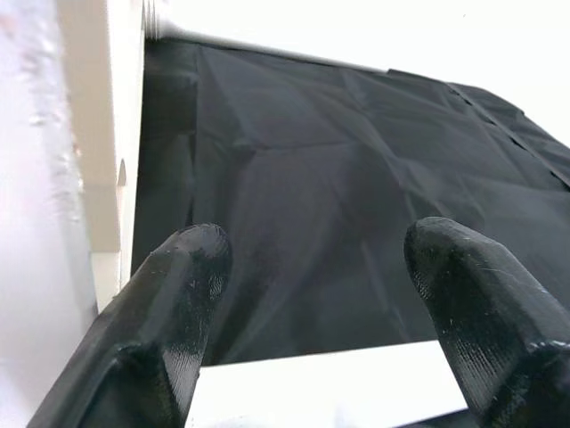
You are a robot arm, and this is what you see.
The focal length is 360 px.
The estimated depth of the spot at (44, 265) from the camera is 2.8 inches.
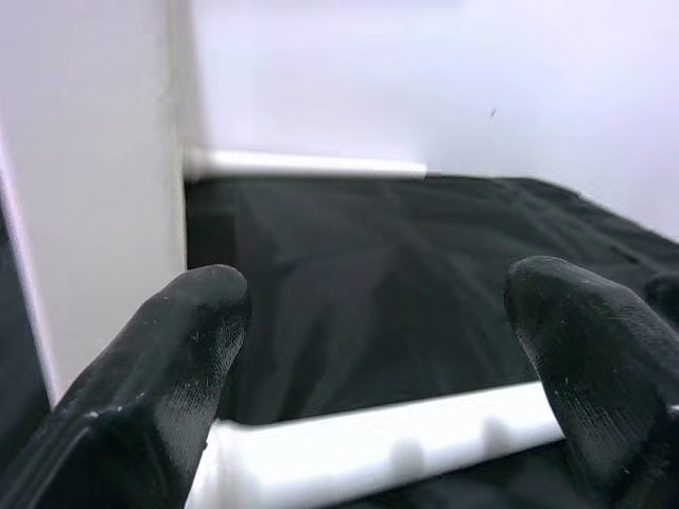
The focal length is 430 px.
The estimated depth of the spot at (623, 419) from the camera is 2.5 inches.
